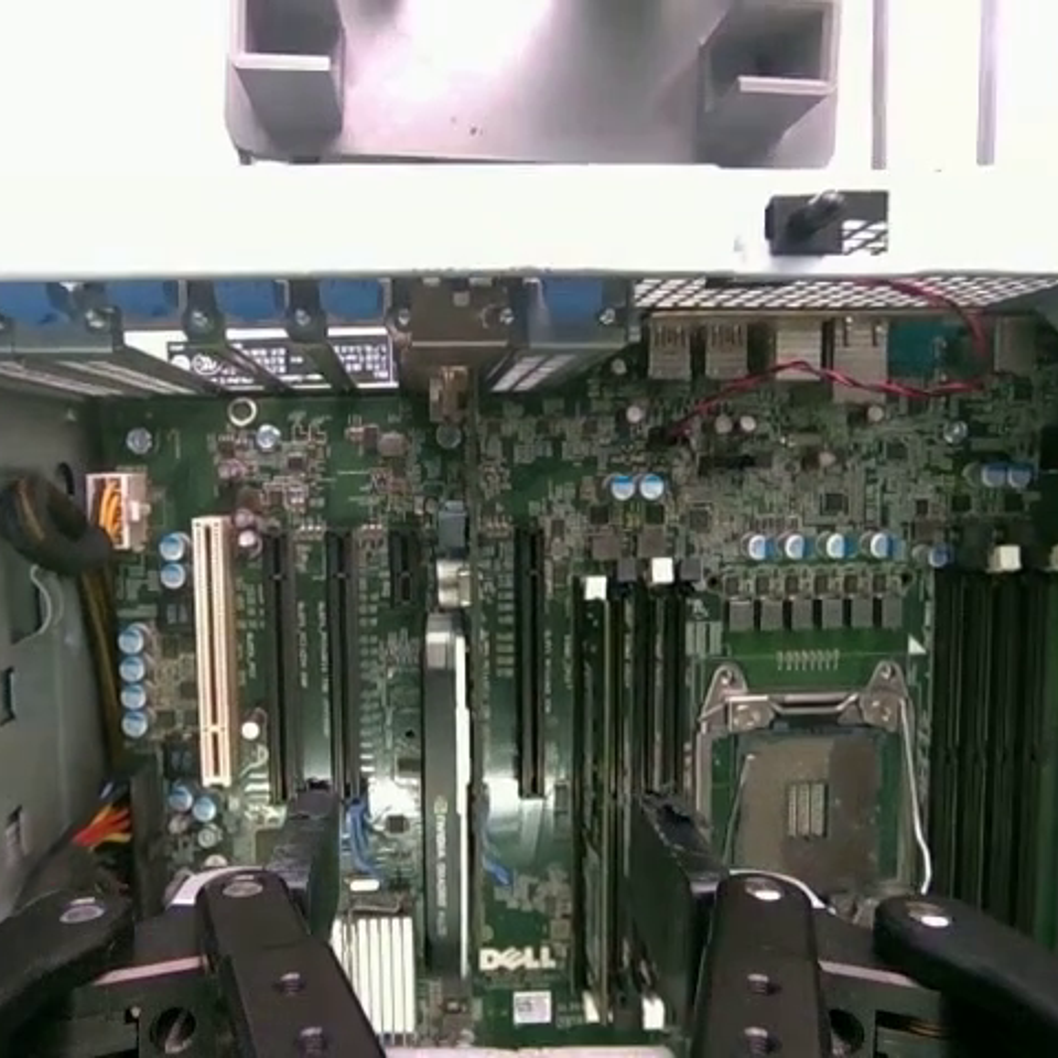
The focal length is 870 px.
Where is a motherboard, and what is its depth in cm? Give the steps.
Pixel: (514, 616)
Opposite edges: (144, 751), (951, 635)
Size in the image = √((951 - 144)² + (751 - 635)²) = 815 px
True size ≈ 27.5 cm
Depth = focal length · true size / size in the image = 870 · 27.5 / 815 = 29.4 cm
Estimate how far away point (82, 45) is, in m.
0.294
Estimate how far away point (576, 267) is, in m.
0.133
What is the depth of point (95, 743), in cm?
28.3
